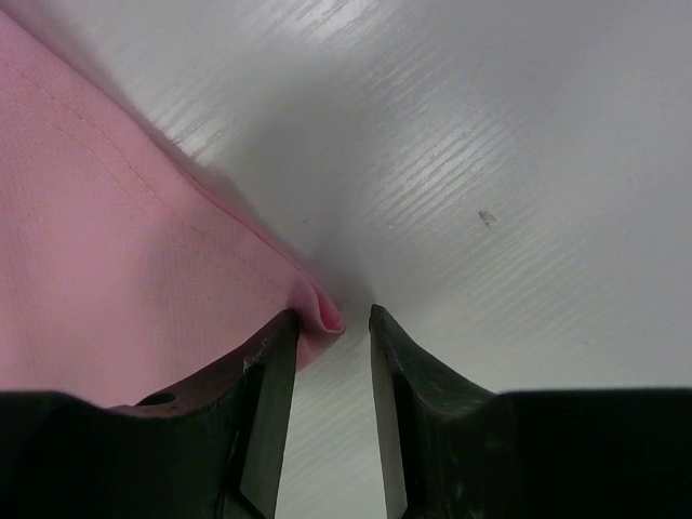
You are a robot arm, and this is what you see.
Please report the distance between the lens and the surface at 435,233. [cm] 14.4 cm
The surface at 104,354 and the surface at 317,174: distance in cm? 9.7 cm
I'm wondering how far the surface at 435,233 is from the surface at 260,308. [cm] 6.5 cm
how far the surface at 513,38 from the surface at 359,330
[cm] 10.5 cm
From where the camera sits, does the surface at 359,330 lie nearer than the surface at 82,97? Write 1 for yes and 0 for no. 0
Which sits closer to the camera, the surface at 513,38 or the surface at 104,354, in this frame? the surface at 513,38
